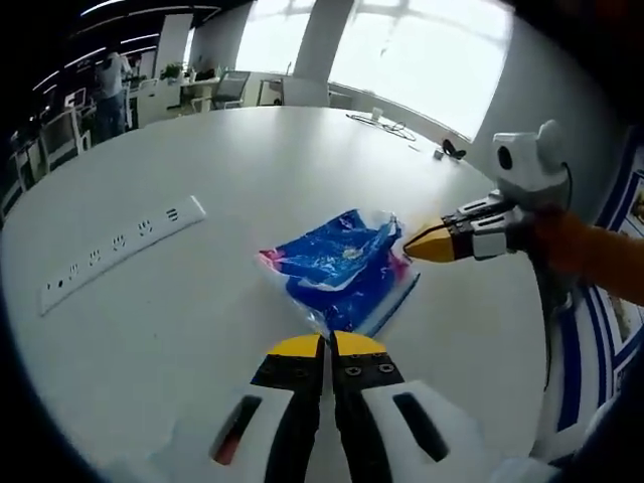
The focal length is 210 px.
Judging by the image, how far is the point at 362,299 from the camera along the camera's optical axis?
143 mm

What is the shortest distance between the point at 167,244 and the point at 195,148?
0.281m

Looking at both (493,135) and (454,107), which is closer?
(493,135)

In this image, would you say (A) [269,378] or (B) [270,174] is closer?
(A) [269,378]

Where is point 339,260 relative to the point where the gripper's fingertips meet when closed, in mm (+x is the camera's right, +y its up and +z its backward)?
(11, 35, -34)

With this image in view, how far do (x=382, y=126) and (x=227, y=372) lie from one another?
4.128ft

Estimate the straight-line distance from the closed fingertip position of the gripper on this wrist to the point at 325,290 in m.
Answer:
0.020

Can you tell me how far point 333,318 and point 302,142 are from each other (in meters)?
0.471

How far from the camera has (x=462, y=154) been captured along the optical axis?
1.030m

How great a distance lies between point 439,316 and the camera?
208mm

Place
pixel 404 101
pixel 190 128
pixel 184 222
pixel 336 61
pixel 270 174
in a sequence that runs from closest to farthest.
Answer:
1. pixel 184 222
2. pixel 270 174
3. pixel 190 128
4. pixel 404 101
5. pixel 336 61

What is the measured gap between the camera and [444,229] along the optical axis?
0.173m

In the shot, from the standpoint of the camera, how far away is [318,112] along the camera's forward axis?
883 millimetres

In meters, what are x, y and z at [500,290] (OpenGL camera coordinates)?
(0.305, -0.089, -0.274)

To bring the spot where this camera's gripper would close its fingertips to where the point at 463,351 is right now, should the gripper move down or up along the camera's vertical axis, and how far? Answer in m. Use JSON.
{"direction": "down", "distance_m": 0.075}

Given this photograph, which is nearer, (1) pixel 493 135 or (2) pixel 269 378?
(2) pixel 269 378

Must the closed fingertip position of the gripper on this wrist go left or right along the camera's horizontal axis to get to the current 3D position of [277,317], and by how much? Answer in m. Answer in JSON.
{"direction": "left", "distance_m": 0.041}

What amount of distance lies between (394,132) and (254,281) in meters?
1.118

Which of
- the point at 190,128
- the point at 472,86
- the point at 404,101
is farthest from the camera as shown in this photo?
the point at 404,101

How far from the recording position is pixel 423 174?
1.874 ft

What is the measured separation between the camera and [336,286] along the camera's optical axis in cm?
13.5

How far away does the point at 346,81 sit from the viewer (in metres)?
1.917

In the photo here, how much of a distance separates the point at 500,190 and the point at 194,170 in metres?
0.438

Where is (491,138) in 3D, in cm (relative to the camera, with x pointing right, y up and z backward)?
(144.2, 89.7, -128.8)

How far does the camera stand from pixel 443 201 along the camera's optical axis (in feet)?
1.515

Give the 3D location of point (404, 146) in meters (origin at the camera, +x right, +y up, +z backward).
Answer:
(0.323, 0.399, -0.799)

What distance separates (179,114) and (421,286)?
13.873 ft
